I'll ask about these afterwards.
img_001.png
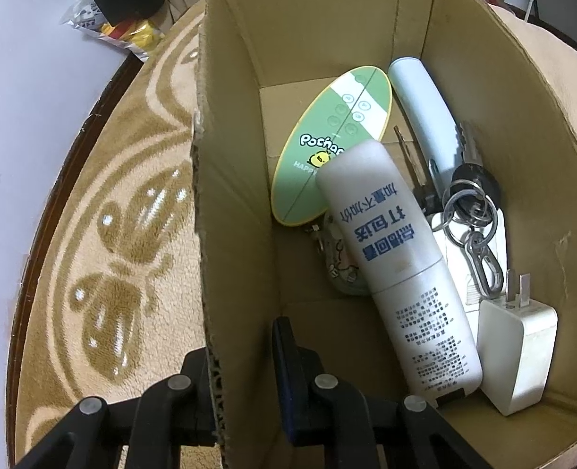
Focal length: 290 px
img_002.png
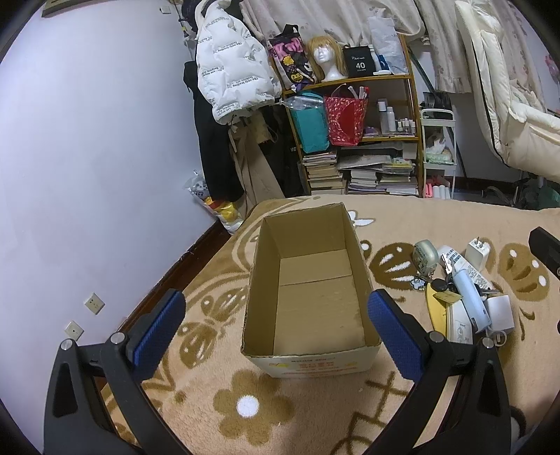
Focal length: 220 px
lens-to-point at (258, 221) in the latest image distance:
64.5 centimetres
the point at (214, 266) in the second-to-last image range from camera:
7.8 centimetres
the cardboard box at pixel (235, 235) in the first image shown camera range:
10.1 centimetres
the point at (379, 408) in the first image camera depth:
7.0 centimetres
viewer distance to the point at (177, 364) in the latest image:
30.0 centimetres
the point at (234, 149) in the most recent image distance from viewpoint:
107.8 centimetres
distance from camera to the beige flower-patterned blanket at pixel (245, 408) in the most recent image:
21.9 centimetres
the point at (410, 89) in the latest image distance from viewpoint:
78.3 centimetres
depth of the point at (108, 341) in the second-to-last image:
19.7 centimetres
